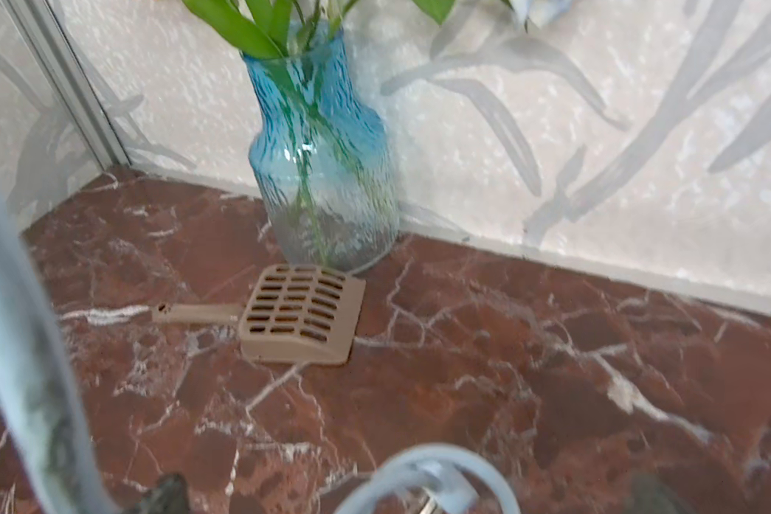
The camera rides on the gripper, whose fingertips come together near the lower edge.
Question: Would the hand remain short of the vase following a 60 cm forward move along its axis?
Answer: No.

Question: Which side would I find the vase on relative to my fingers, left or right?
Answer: left

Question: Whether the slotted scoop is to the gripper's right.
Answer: No.

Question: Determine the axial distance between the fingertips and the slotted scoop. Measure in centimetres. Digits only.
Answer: 26.8

